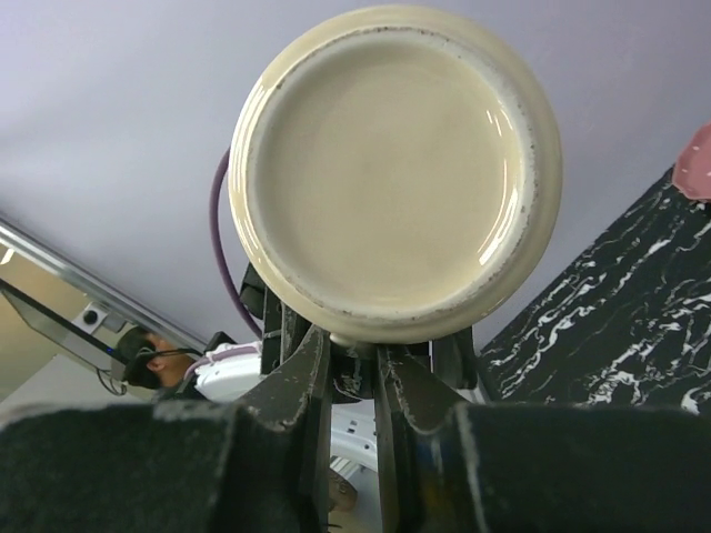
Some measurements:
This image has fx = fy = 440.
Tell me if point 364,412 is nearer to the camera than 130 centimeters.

yes

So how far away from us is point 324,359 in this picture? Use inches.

Close to 4.2 inches.

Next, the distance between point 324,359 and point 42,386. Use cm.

Roughly 250.7 centimeters in a straight line.

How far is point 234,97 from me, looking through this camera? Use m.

The depth is 0.641 meters.

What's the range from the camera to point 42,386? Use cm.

204.5 centimeters.

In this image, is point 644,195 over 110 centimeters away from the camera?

no

